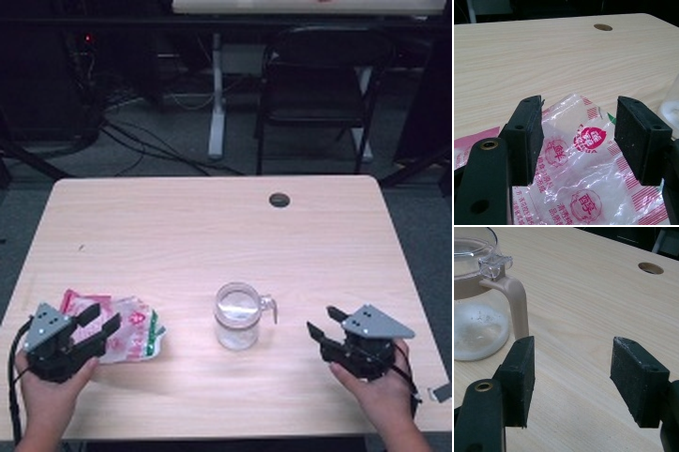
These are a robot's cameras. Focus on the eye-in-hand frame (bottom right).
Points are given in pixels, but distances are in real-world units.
**Question:** How much distance lies between the spot at [668, 250] and the spot at [621, 324], point to point? Round it.
**Answer:** 150 cm

**Question:** ok so the spot at [618, 263] and the jar at [460, 287], which one is further away from the camera in this shot
**Answer:** the spot at [618, 263]

**Question:** Report the depth value at the spot at [668, 250]. Round it.
**Answer:** 148 cm

**Question:** Distance from the jar at [460, 287] to the spot at [642, 318]? Round it.
**Answer:** 23 cm

**Question:** Distance of the spot at [487, 336] relative to the spot at [618, 263]? Round it.
**Answer:** 32 cm

**Question:** Please tell me the depth of the spot at [621, 324] as seen from the camera. Round it.
**Answer:** 27 cm

**Question:** Range to the spot at [630, 254]? Round it.
**Answer:** 44 cm

**Question:** Is the spot at [642, 318] located more distant from the camera compared to the spot at [522, 414]?
**Answer:** yes

